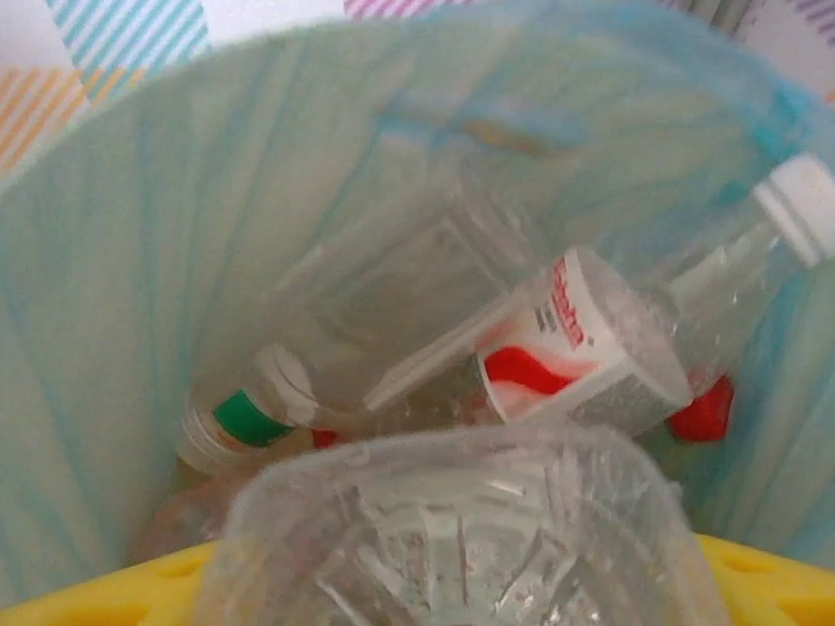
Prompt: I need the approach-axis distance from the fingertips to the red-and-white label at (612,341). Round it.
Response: The red-and-white label at (612,341) is 10 cm ahead.

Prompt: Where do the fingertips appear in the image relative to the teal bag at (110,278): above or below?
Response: In the image, the fingertips are below the teal bag at (110,278).

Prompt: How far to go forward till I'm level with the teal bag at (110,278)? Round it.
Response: Estimated 10 cm.

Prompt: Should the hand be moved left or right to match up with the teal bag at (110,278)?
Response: From what I can see, left.

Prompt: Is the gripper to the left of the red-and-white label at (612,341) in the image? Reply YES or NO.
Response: YES

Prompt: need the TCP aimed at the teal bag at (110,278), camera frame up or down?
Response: Up, in the camera frame.

